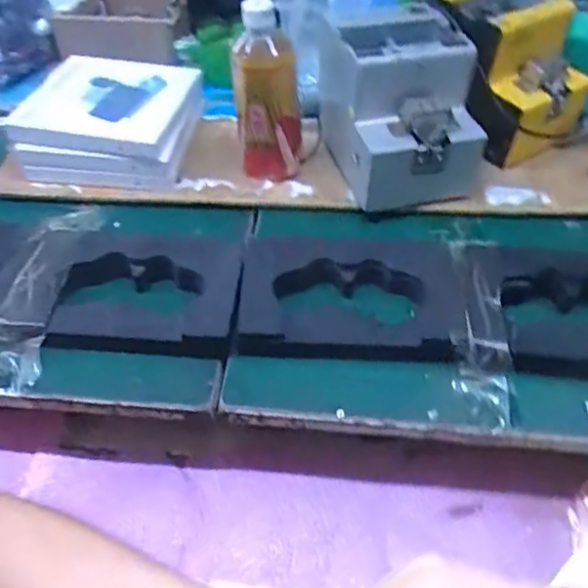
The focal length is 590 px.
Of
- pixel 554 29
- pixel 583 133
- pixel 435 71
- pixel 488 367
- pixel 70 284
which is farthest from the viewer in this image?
pixel 583 133

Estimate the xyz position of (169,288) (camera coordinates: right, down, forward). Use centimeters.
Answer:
(-12.0, -0.5, 56.6)

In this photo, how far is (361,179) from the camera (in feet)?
2.075

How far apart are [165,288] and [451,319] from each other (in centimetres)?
27.0

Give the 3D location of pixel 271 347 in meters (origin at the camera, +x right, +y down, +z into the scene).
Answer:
(-0.020, 0.047, 0.511)

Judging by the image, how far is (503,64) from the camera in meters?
0.664

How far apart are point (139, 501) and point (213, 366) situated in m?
0.150

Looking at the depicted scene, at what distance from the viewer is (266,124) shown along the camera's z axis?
64.8 cm

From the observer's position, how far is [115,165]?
25.13 inches

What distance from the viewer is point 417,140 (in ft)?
1.959

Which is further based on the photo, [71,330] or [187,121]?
[187,121]

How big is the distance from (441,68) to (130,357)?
41.9 centimetres

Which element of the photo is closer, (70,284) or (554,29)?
(70,284)

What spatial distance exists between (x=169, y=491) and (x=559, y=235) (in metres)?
0.495

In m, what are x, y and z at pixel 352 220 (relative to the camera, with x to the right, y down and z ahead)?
(0.062, -0.078, 0.628)

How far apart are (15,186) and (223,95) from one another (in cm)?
29.6

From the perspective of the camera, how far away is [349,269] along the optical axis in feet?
1.819

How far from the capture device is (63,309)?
0.527 m

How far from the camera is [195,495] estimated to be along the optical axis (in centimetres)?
53.5

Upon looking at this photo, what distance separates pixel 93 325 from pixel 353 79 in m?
0.353

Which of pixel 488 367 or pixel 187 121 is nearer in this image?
pixel 488 367

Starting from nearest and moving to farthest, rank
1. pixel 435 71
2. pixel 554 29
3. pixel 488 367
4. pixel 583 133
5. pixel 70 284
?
pixel 488 367, pixel 70 284, pixel 435 71, pixel 554 29, pixel 583 133

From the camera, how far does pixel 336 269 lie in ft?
1.845
